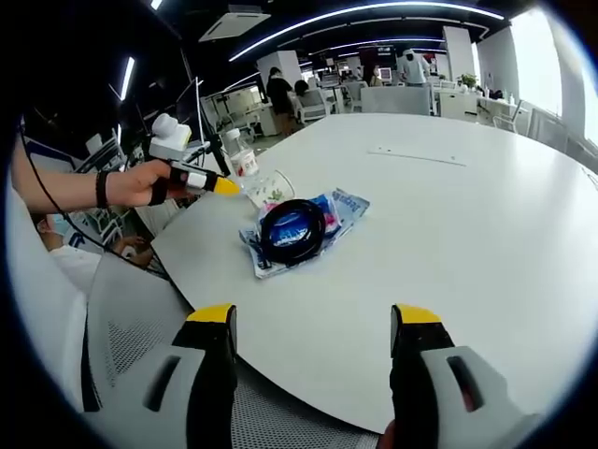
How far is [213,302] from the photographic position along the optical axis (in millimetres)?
262

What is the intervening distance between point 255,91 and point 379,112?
4820 mm

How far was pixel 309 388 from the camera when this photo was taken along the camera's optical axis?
0.15 metres

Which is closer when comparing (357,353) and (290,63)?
(357,353)

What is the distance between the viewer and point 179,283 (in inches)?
12.08

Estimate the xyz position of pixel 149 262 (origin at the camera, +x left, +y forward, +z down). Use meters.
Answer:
(0.633, 0.580, 0.172)

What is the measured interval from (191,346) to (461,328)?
9.85 inches

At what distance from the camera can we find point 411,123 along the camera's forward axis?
2.343 feet

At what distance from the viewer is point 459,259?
215 mm

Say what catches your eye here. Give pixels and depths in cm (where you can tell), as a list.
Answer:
- power strip (416, 156): 46.7 cm
- grey mesh chair (131, 327)
- cup (269, 189): 37.8 cm
- cable (292, 230)

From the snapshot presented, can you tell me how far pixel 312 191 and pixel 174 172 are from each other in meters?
0.29

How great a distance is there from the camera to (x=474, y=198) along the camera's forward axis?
0.952ft

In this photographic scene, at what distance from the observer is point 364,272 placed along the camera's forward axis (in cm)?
24.9

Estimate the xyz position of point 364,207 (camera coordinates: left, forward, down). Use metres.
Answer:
(-0.094, 0.318, -0.020)

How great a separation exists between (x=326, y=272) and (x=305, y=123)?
3051 millimetres

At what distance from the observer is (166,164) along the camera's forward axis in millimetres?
247

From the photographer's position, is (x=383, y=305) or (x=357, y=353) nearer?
(x=357, y=353)

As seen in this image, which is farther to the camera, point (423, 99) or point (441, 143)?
point (423, 99)
